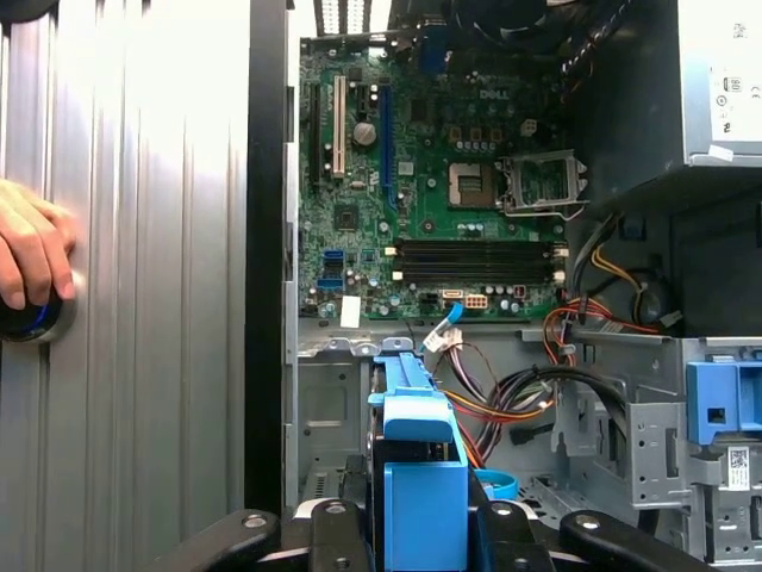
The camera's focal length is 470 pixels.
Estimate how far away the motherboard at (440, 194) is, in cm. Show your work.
Real size ≈ 21.7 cm
Endpoints: (438, 315), (443, 73)
Size in the image = √((443 - 438)² + (315 - 73)²) = 242 px
Depth = focal length · real size / size in the image = 470 · 21.7 / 242 = 42.1 cm
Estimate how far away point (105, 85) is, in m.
0.420
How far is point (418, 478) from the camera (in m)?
0.118
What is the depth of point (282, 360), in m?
0.248
